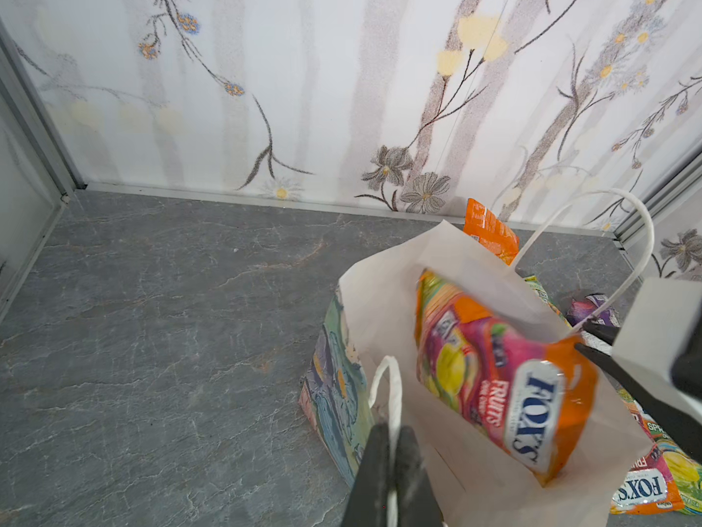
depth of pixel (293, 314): 49 centimeters
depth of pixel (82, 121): 50 centimeters
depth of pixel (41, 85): 45 centimeters
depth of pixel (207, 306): 47 centimeters
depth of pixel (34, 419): 37 centimeters
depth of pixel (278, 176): 59 centimeters
